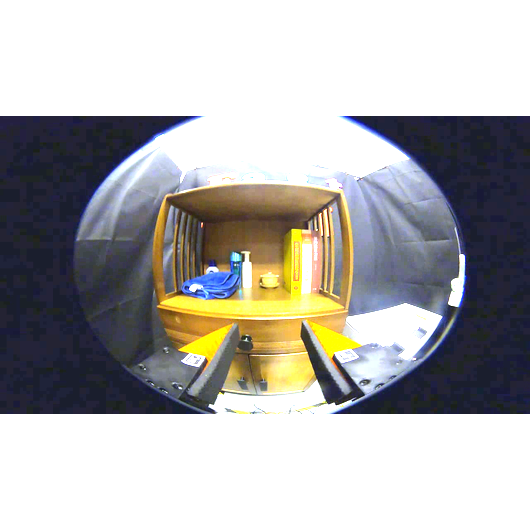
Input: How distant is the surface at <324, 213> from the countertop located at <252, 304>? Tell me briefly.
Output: That's roughly 495 mm.
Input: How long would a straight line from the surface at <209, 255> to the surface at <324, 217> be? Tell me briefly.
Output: roughly 610 mm
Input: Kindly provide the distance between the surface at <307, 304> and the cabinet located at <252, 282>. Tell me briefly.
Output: ~368 mm
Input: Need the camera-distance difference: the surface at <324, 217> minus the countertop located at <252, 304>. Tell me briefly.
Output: Approximately 99 mm.
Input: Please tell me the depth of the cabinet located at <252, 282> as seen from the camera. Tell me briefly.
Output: 700 mm.
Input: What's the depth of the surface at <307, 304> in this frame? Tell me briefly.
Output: 398 mm from the camera.
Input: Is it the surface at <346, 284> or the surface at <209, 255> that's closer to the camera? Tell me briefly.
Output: The surface at <346, 284> is nearer.
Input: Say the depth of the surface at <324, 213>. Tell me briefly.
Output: Somewhere near 493 mm.
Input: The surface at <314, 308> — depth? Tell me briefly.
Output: Approximately 356 mm.
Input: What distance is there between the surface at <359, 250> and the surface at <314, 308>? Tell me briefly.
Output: roughly 892 mm
